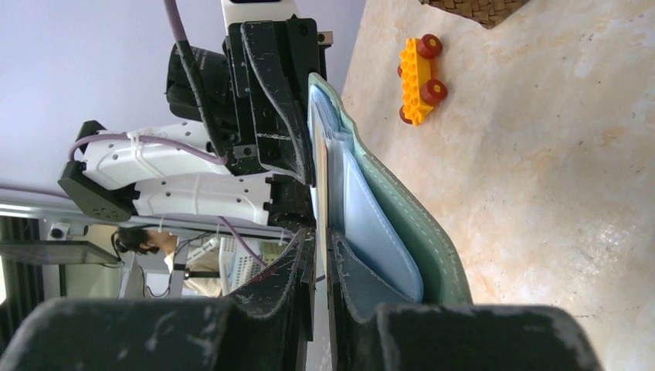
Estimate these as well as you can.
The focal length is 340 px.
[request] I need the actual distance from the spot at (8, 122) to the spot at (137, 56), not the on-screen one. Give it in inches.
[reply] roughly 12.0 in
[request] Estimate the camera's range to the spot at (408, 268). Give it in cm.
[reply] I'd say 9.9 cm.
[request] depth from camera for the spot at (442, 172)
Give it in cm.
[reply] 36.4 cm or so.
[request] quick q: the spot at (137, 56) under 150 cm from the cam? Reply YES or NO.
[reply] YES
